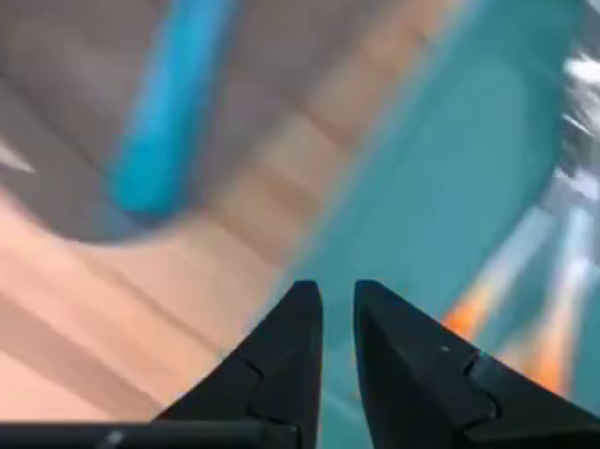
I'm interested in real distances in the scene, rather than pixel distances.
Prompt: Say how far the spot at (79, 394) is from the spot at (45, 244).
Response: 5.4cm

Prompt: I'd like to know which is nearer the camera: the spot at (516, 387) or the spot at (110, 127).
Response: The spot at (516, 387)

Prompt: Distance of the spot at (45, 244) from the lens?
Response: 20.4cm

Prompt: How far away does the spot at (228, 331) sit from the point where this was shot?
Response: 20.8cm

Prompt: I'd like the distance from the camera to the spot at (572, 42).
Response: 22.0cm

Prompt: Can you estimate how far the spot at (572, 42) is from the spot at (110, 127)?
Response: 17.6cm

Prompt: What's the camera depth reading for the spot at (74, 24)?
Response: 20.8cm

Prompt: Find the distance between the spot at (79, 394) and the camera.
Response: 20.3cm

